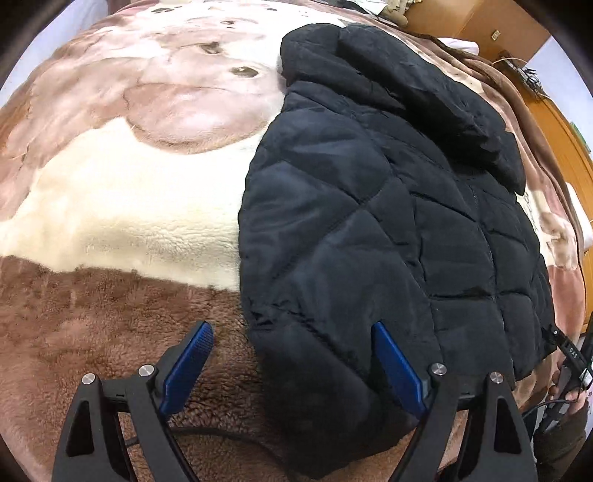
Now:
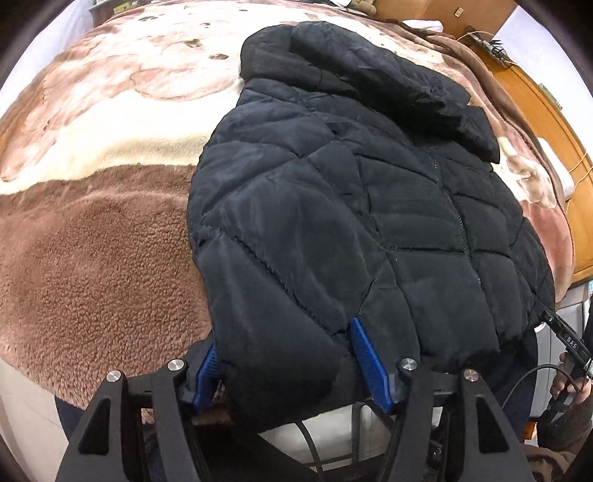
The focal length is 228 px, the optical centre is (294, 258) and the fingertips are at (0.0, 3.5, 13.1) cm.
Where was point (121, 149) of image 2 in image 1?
[107, 239]
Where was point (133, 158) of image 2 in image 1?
[125, 259]
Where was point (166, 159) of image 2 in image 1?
[174, 270]
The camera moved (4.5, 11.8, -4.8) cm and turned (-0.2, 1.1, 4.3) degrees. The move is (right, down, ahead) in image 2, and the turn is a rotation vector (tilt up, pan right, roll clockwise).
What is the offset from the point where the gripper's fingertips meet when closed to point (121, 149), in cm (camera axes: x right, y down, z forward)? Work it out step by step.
Match in image 1: (107, 239)
Lens distortion: too large to triangulate
Depth by eye ≈ 17.7 cm
Right of the camera ≈ -19.2 cm
Down from the camera ≈ -12.2 cm
From the fingertips = (right, down, depth) − fingertips = (-19.2, -12.2, 17.7) − (0.0, 3.5, 13.1) = (-19.2, -15.7, 4.6) cm
Would the fingertips close on that exact spot? no
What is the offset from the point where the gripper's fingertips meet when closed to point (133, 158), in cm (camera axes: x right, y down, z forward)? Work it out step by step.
Match in image 1: (125, 259)
Lens distortion: too large to triangulate
Depth by eye ≈ 18.2 cm
Right of the camera ≈ -17.3 cm
Down from the camera ≈ -10.8 cm
From the fingertips = (right, down, depth) − fingertips = (-17.3, -10.8, 18.2) − (0.0, 3.5, 13.1) = (-17.3, -14.3, 5.1) cm
Would the fingertips close on that exact spot? no
